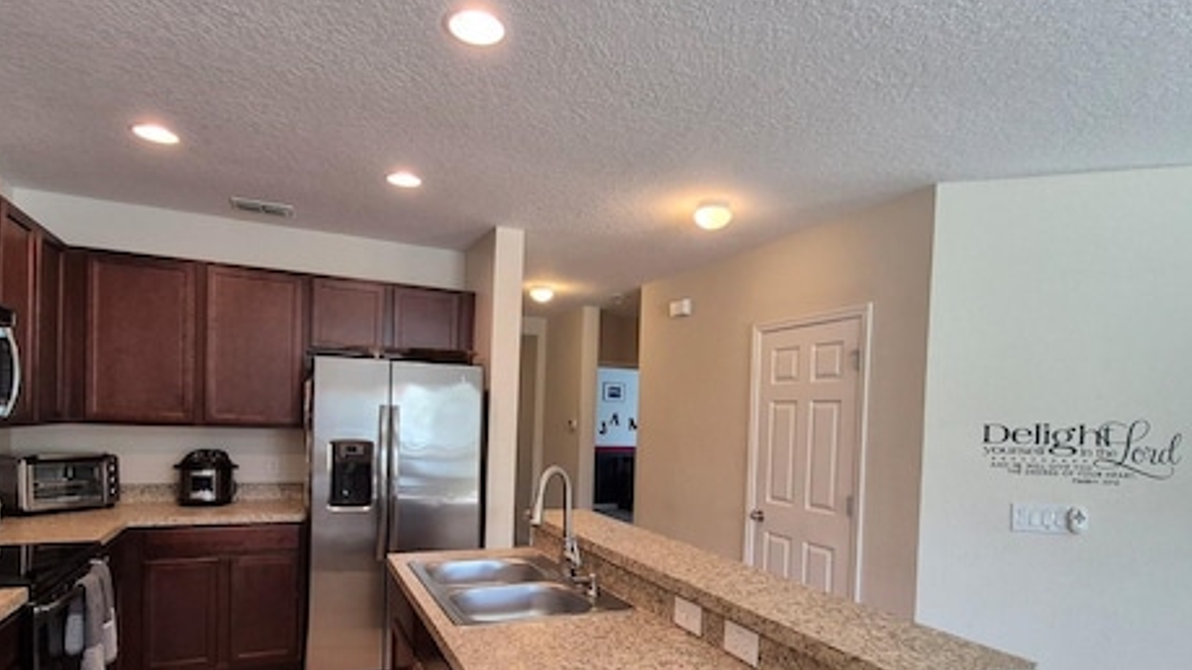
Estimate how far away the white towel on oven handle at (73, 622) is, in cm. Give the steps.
Edge pixels: (74, 597), (73, 656)
Actual size: about 20.3 cm
Size in pixels = sqrt((74 - 73)^2 + (656 - 597)^2) = 59 px
Focal length: about 650 px
Depth = focal length * actual size / size in pixels = 650 * 20.3 / 59 = 223.6 cm
